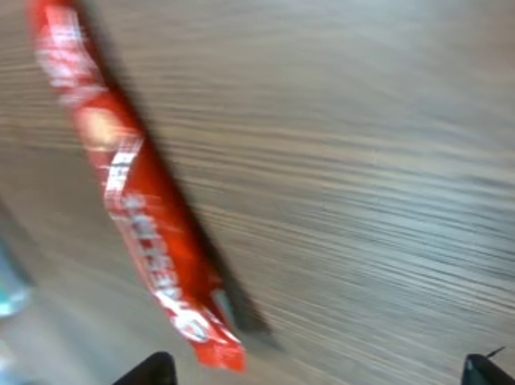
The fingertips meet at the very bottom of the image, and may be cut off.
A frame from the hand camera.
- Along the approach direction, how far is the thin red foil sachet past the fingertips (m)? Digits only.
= 0.093
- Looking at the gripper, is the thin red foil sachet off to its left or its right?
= left
